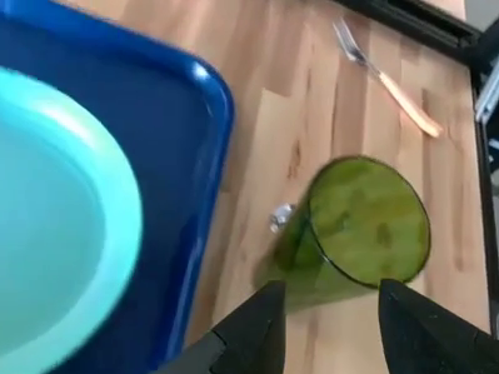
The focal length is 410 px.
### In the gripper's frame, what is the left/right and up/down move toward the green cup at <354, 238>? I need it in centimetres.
Right by 3 cm and down by 5 cm

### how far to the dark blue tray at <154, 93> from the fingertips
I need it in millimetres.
Approx. 373 mm

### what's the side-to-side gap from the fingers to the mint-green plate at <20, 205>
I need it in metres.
Left by 0.23 m

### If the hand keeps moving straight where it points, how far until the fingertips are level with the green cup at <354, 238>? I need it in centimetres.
Approx. 17 cm

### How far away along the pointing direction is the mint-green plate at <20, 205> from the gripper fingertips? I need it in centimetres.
Approx. 20 cm

